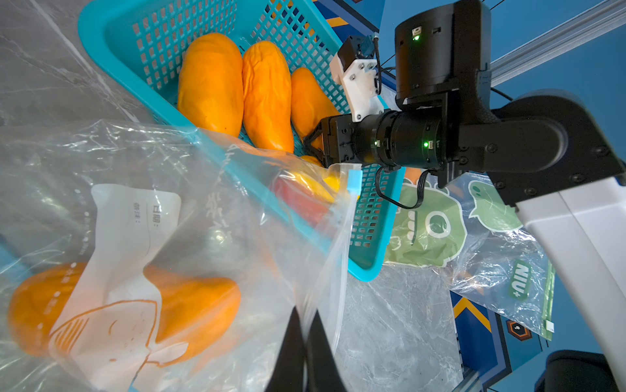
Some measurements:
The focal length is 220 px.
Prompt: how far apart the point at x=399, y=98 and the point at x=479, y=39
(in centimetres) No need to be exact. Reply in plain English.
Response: Straight line: 6 cm.

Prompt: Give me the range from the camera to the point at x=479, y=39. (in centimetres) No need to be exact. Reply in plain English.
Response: That's 16 cm.

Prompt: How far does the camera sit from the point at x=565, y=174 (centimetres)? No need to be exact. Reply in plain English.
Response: It's roughly 14 cm from the lens.

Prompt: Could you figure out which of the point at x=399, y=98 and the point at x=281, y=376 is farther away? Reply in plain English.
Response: The point at x=399, y=98 is the more distant one.

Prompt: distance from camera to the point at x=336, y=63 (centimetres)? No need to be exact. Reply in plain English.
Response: I'd estimate 26 cm.

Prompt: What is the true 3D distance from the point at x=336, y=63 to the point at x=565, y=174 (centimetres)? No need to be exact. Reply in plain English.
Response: approx 22 cm

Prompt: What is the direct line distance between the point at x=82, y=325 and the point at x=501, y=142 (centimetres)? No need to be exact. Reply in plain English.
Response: About 31 cm.

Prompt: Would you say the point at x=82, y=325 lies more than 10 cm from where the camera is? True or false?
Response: true

